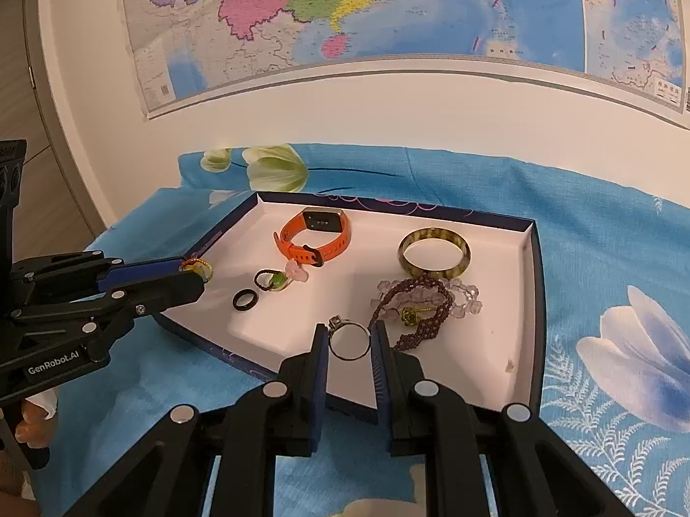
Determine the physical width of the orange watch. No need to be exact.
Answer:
68 millimetres
